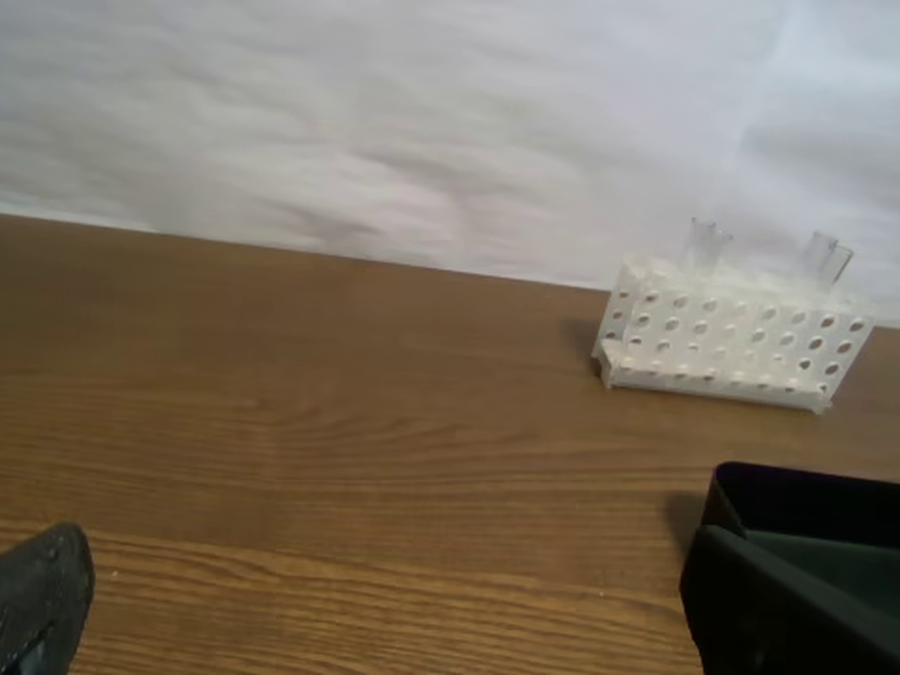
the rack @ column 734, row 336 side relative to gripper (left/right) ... Right.
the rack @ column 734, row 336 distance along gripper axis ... 34.5 centimetres.
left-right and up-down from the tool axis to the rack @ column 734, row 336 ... Right 23.8 centimetres; down 12.4 centimetres.
